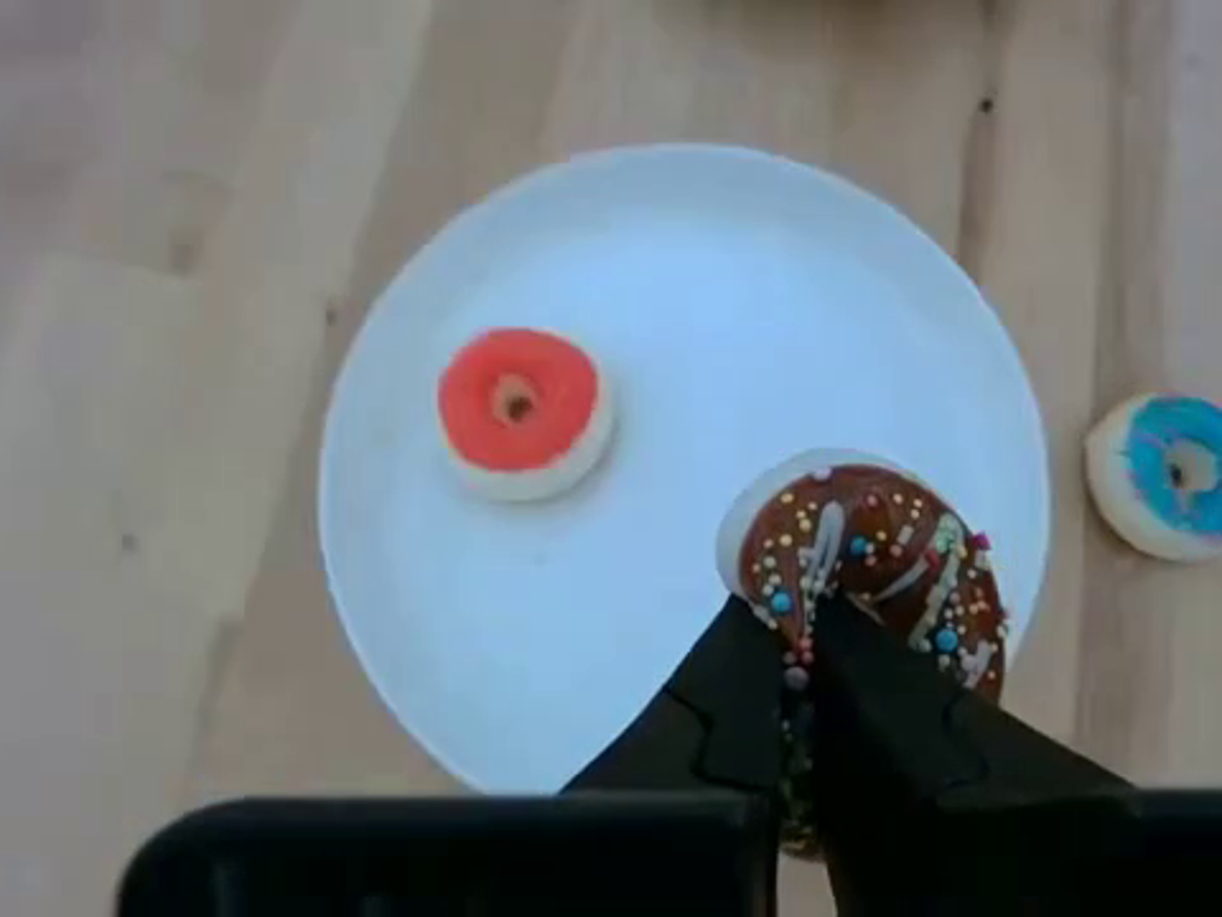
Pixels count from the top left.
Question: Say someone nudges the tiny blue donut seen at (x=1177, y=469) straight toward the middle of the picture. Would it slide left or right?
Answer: left

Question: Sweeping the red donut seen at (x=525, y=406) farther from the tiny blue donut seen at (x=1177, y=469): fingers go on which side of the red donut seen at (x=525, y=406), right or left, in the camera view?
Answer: right

